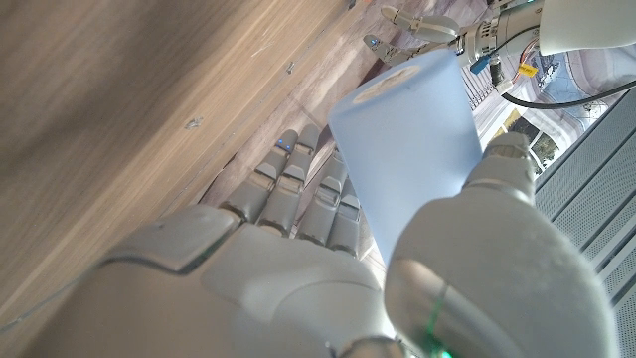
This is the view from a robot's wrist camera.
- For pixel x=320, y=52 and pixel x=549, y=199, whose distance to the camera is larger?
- pixel x=549, y=199
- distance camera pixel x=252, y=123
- roughly 0.538 m
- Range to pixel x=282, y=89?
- roughly 0.516 m
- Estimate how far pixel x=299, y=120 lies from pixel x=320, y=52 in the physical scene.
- roughly 0.192 m
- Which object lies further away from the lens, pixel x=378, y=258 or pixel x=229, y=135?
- pixel x=378, y=258
